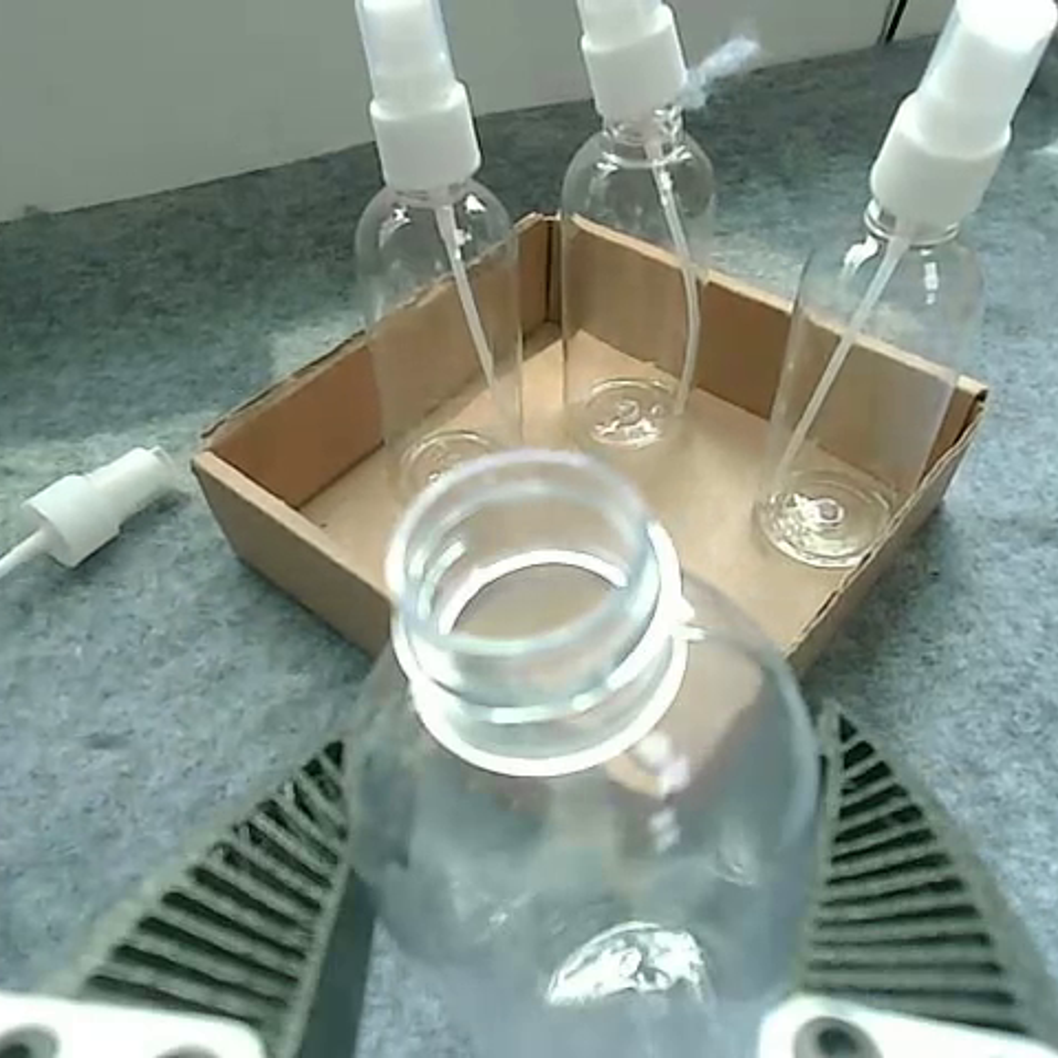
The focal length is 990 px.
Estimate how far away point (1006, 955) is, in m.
0.082
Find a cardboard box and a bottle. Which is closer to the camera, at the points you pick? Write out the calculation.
Cardboard box: at (287, 468), depth ≈ 29.5 cm
Bottle: at (895, 287), depth ≈ 21.7 cm
Comparison: 21.7 < 29.5
Closer: bottle
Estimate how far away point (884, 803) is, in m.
0.101
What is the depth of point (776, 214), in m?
0.412
